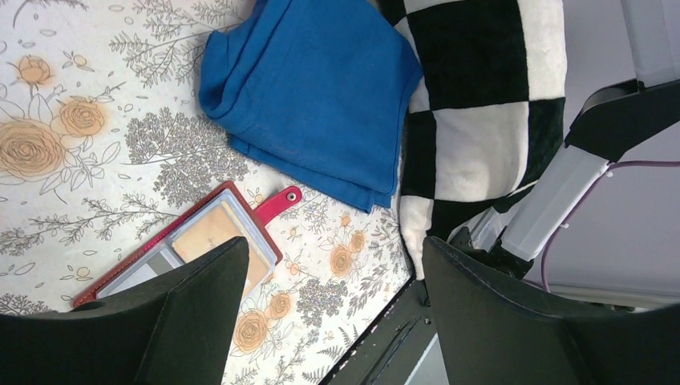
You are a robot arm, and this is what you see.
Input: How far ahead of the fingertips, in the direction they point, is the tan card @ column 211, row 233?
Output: 0.091 m
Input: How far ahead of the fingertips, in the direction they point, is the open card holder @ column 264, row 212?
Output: 0.141 m
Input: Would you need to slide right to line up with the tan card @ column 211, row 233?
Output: No
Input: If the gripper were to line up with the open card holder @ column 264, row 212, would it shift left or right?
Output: Left
